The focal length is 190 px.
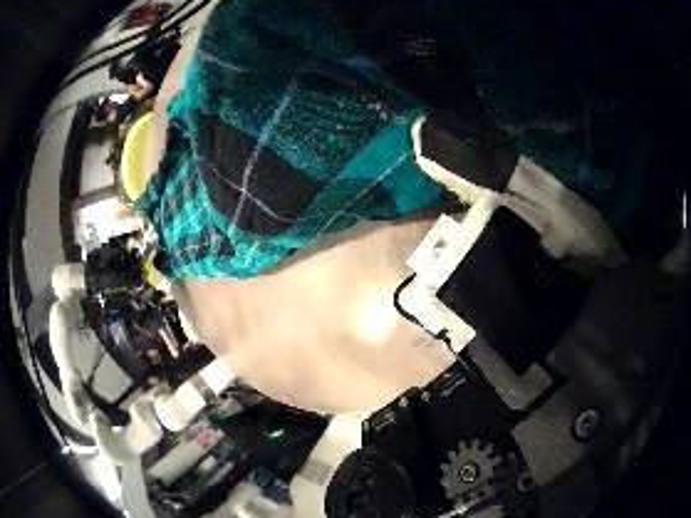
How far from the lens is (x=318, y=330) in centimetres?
18.7

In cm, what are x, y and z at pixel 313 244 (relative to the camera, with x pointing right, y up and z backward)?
(-2.7, 1.3, -15.7)

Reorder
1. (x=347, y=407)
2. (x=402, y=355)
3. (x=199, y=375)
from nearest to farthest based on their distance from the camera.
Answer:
1. (x=402, y=355)
2. (x=347, y=407)
3. (x=199, y=375)

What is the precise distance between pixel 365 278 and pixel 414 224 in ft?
0.18

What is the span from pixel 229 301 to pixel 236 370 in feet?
0.81

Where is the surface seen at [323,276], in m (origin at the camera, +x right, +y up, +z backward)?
(-0.020, -0.015, -0.162)

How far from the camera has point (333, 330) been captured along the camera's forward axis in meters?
0.18

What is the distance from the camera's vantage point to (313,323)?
7.37 inches

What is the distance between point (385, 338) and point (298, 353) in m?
0.12

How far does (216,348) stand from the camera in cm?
38.7

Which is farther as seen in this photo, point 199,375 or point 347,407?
point 199,375

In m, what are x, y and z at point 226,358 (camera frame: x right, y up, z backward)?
(-0.290, -0.239, -0.373)

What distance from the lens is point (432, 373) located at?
0.14 metres

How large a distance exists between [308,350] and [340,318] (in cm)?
7.7

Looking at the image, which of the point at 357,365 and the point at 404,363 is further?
the point at 357,365

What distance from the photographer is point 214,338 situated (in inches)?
14.42

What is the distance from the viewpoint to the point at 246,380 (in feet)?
1.20

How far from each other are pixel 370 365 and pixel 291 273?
12.1 centimetres

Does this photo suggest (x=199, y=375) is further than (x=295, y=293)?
Yes

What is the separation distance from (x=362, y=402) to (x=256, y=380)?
10.25 inches

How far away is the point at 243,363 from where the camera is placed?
32.3 cm

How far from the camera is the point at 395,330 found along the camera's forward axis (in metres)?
0.15

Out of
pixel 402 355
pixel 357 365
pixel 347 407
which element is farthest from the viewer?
pixel 347 407
